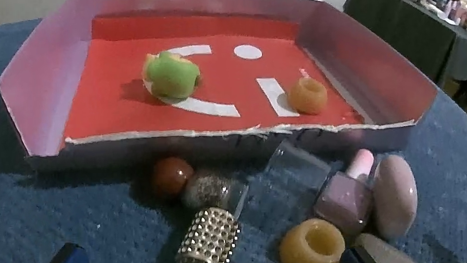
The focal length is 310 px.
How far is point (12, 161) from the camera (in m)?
0.178
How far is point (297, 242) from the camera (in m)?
0.147
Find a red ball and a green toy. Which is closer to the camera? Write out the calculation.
Red ball: pixel (171, 176), depth ≈ 16.2 cm
Green toy: pixel (171, 77), depth ≈ 22.9 cm
Depths: 16.2 < 22.9
Answer: red ball
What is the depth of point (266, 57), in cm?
33.0
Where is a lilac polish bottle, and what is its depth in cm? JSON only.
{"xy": [346, 194], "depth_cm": 17.1}
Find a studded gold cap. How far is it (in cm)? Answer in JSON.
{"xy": [208, 244], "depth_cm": 13.5}
